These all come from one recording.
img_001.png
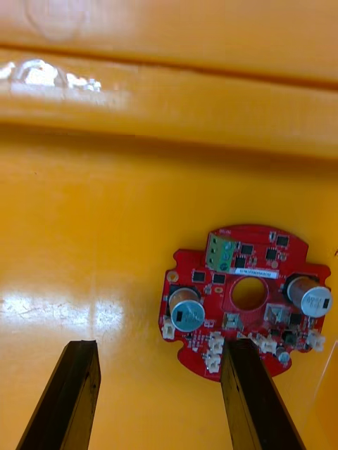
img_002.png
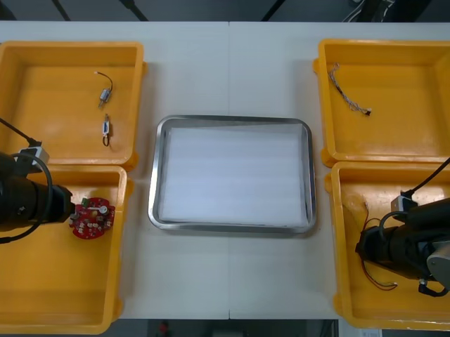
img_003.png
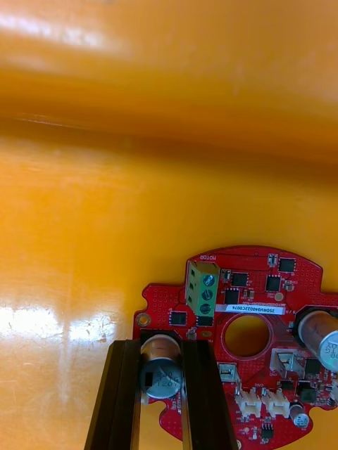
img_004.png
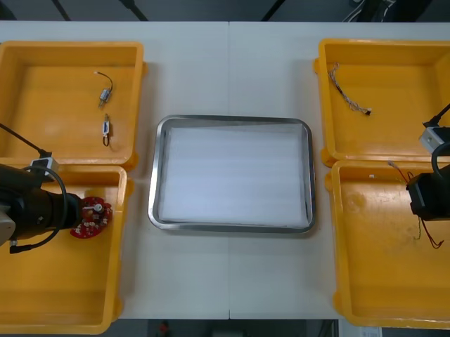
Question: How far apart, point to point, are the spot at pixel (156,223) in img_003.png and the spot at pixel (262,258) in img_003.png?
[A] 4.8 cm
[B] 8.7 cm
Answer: A

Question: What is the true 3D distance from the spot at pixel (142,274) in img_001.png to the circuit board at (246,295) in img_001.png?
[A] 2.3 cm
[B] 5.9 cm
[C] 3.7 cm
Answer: B

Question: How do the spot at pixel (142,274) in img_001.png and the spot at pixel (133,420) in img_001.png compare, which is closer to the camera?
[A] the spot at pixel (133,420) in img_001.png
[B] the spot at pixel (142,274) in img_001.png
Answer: B

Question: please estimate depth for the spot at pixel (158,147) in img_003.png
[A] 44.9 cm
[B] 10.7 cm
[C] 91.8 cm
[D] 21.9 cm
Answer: B

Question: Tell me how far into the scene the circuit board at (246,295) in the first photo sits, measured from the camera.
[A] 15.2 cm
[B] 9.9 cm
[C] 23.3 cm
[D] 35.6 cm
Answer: A

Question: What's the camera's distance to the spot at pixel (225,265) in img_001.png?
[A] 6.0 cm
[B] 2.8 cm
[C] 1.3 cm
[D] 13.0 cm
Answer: D

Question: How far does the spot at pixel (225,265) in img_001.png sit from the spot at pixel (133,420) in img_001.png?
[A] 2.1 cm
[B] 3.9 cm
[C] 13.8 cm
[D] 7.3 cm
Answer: C

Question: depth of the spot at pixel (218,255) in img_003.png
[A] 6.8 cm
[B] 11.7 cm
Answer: B

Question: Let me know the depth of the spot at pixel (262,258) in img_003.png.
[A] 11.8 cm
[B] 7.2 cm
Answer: A

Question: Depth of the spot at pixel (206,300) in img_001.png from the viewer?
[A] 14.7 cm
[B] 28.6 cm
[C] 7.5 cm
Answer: A

